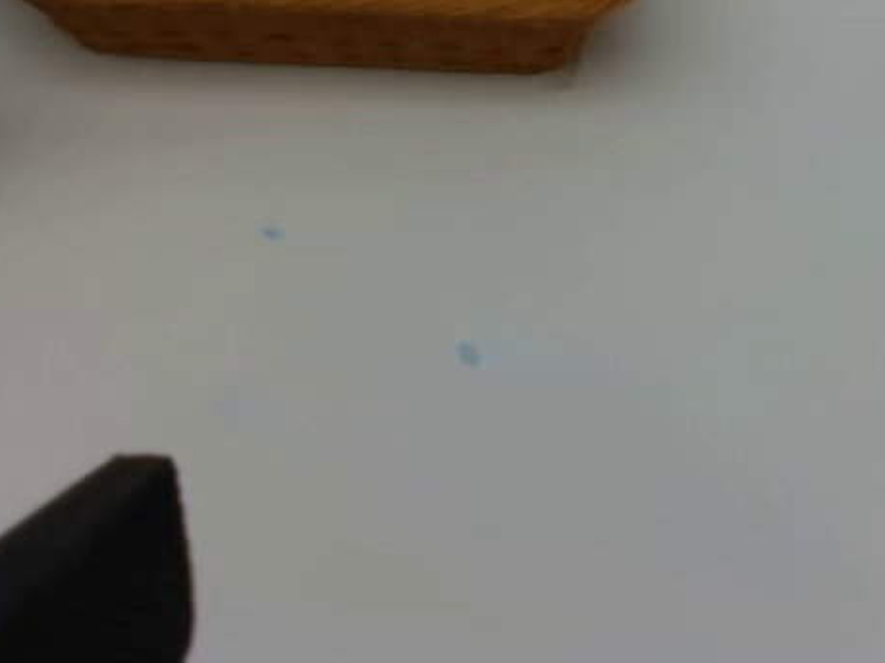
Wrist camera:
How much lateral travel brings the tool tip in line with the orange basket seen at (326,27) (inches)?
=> Something like 4.8 inches left.
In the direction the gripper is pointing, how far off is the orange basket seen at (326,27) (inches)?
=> 16.3 inches from the fingertips.
